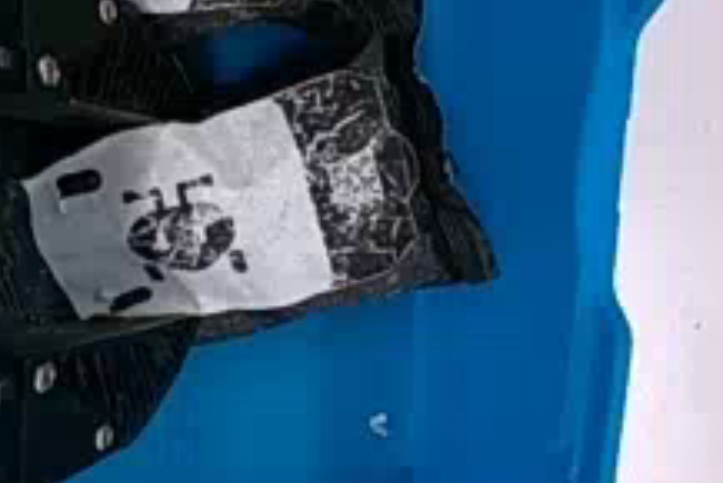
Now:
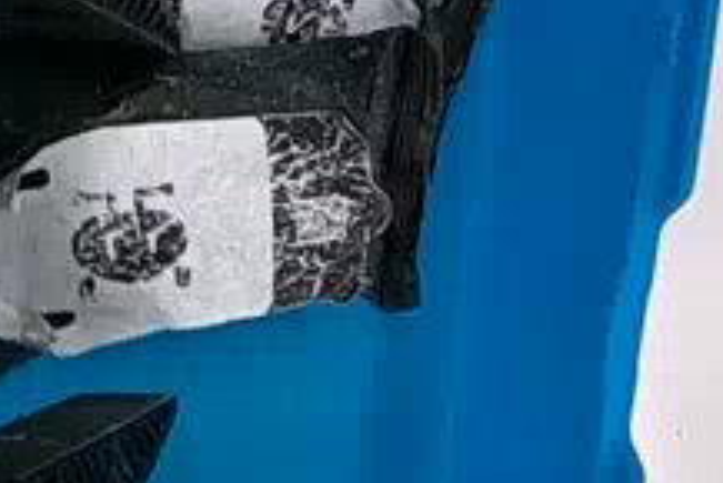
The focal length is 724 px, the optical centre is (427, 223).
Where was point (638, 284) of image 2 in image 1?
[611, 110]
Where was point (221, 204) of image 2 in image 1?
moved
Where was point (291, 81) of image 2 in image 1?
moved
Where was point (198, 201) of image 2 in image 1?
moved
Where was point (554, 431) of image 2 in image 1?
[529, 295]
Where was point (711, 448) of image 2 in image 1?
out of view
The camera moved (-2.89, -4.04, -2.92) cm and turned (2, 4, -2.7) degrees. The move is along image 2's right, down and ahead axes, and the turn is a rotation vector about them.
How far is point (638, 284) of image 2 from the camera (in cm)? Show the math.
Same point in image 1: (611, 110)
Lens distortion: small
Without the rotation = (611, 110) rotated by (-2, -4, 2.7) degrees = (562, 145)
Shift in y = 145 − 284 = -139 px
Pixels from centre = 145 − 223 = -78 px
Depth = (focal length × move down − pixels from centre × move ahead) ÷ shift = (724 × (-4.04) − (-78) × (-2.92)) ÷ (-139) = (-2924.96 − 227.76) ÷ (-139) = -3152.72 ÷ (-139) = 22.7 cm
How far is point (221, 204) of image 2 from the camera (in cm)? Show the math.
Same point in image 1: it moved, so can't triangulate
Depth ≈ 17.1 cm
